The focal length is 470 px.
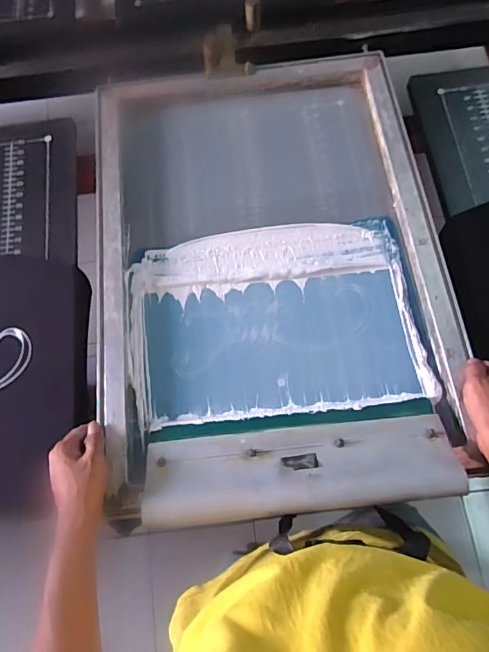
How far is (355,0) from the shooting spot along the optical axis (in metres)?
0.87

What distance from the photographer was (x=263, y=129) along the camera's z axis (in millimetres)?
740

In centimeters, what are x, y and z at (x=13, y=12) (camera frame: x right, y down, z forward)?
(-41.2, -55.7, 85.1)

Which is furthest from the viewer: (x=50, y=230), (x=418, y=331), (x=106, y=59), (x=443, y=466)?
(x=106, y=59)

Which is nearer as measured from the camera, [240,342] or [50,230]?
[240,342]

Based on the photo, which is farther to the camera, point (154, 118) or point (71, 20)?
point (71, 20)

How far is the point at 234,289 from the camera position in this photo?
2.137 ft

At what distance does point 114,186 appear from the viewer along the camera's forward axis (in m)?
0.70

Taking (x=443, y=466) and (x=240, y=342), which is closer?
(x=443, y=466)

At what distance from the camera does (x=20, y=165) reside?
74.9 centimetres

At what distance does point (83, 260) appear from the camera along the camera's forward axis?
2.332ft

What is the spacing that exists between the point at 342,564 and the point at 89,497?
264mm

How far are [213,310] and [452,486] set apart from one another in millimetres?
356

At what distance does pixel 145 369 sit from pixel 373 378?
29.7cm

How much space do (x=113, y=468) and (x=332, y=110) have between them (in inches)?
24.75

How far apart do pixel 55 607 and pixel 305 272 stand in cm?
47.9

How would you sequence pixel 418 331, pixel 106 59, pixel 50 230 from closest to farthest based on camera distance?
pixel 418 331, pixel 50 230, pixel 106 59

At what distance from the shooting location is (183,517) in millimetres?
494

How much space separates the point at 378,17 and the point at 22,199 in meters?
0.66

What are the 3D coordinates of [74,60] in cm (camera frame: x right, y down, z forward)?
(-29.4, -45.8, 82.6)

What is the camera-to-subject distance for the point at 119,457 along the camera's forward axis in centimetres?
54.5

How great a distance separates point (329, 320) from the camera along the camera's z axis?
24.83 inches

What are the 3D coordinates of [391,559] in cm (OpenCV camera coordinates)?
(13.0, 20.7, 40.8)
